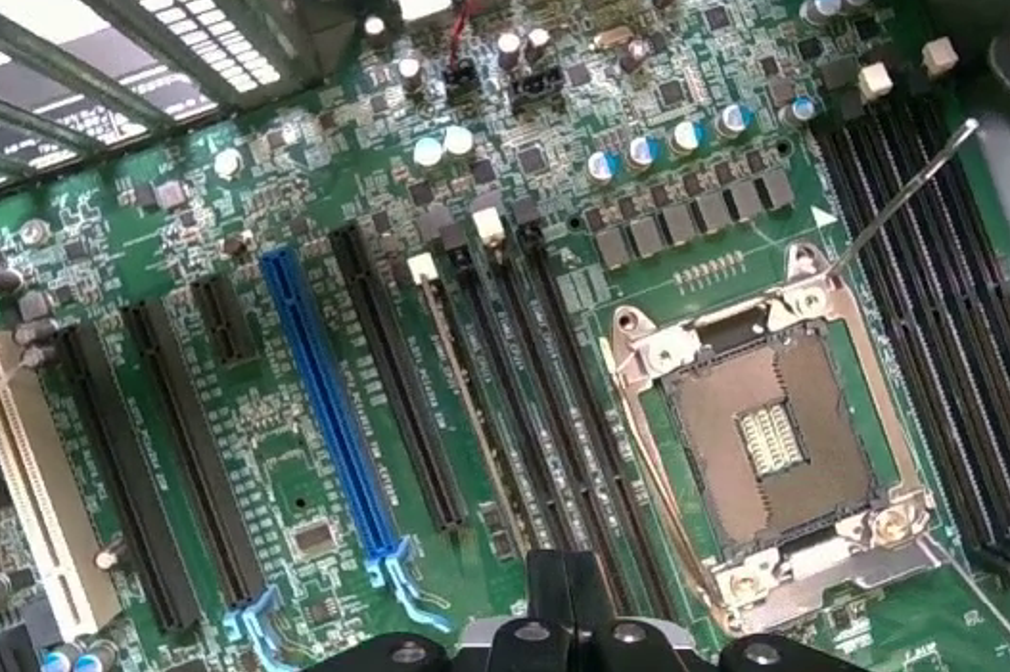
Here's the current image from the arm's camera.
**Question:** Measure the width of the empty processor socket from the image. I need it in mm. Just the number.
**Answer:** 49

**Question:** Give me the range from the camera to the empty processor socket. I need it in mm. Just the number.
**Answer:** 223

